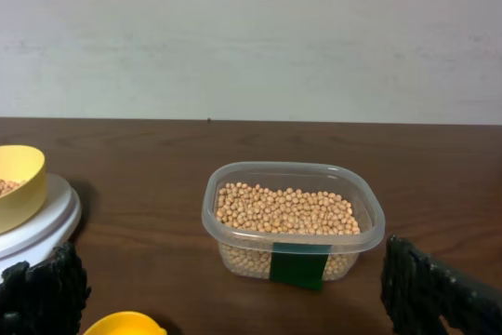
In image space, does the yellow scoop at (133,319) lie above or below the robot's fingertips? below
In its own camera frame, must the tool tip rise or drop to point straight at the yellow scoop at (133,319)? down
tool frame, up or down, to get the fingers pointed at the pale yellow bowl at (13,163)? down
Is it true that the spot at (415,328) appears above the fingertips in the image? no
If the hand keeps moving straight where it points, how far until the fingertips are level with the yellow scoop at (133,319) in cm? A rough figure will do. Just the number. 8
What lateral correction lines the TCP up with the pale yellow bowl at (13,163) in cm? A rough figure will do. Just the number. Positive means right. -24
